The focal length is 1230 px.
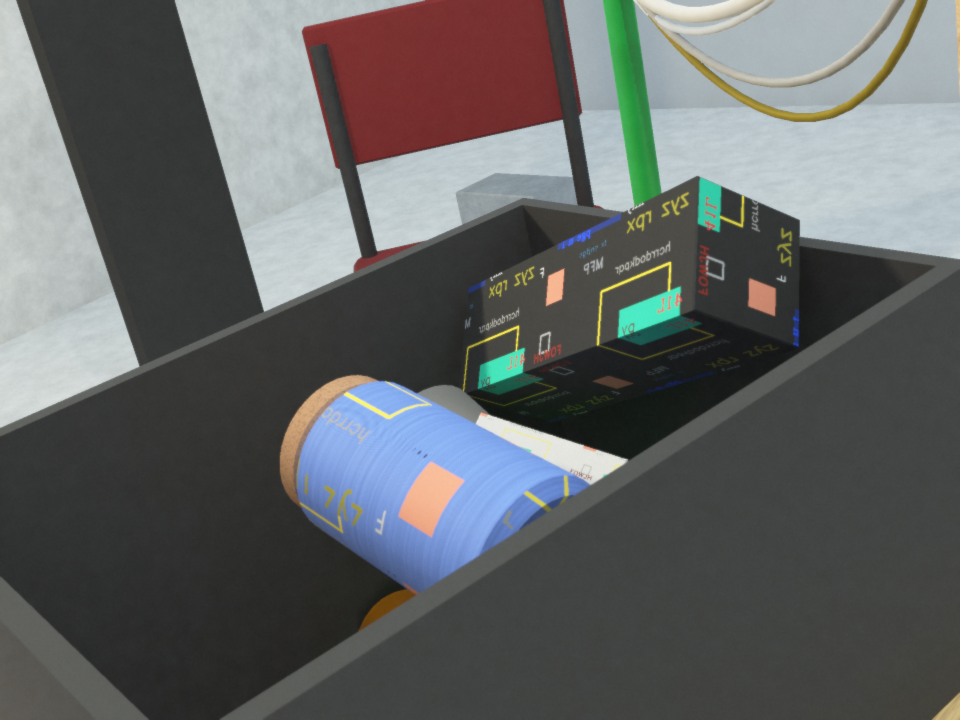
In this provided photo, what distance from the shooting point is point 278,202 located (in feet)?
14.107

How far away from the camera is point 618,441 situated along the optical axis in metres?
0.773

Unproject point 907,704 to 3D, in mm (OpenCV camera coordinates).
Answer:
(201, 162, 580)

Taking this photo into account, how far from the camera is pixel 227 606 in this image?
67.4 cm

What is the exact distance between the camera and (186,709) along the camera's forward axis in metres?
0.670

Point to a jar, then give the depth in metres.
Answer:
(411, 479), 0.507 metres

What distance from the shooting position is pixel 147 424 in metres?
0.623

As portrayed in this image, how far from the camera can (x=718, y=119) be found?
429.3cm

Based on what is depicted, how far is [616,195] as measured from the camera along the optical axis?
3.714m

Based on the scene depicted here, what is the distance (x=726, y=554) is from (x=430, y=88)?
1634 mm

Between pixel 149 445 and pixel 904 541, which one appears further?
pixel 149 445

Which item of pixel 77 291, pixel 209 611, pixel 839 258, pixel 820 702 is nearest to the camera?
pixel 820 702

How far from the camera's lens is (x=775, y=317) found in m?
0.572

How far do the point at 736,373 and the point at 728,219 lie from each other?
0.124 metres

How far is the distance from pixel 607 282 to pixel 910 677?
234 millimetres

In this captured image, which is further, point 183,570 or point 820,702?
point 183,570

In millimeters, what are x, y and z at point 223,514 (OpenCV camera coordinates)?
(-138, 83, 661)

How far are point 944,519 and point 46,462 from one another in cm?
42.5
